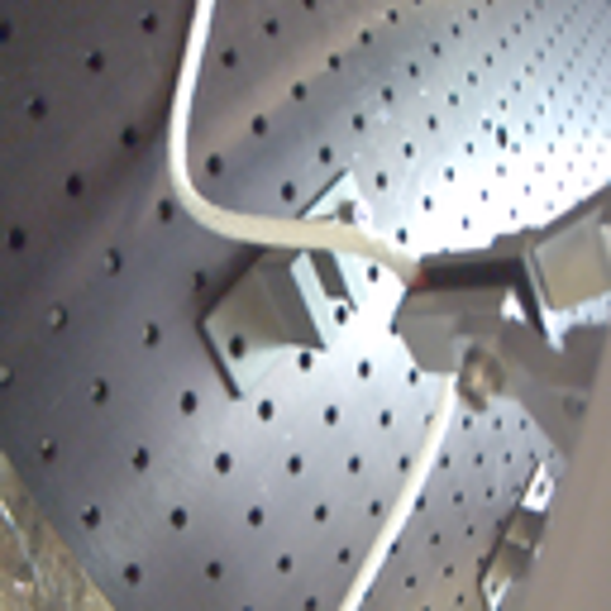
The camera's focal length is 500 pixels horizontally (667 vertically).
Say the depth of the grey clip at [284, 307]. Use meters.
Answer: about 0.196 m
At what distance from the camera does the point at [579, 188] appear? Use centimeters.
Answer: about 38.3 cm
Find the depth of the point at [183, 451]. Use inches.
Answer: about 7.3 in
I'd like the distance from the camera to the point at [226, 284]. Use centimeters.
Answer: about 19.5 cm
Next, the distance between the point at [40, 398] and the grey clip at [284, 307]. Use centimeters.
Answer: about 9.5 cm
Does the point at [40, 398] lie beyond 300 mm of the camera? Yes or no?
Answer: no
